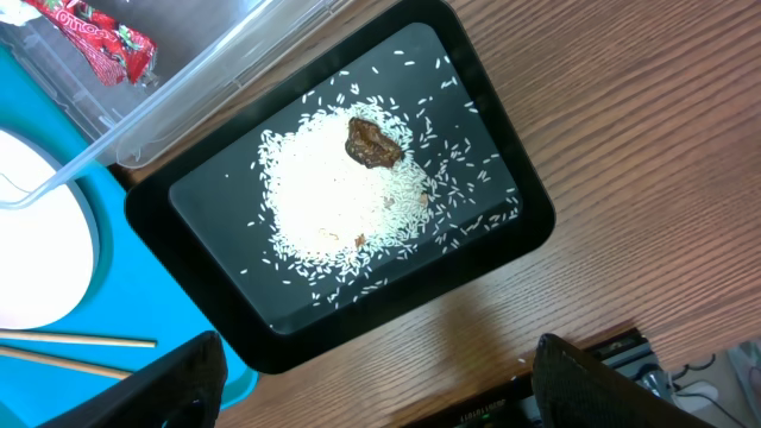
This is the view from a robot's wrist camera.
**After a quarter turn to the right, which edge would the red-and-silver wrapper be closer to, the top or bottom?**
top

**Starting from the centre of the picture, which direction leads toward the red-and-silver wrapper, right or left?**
left

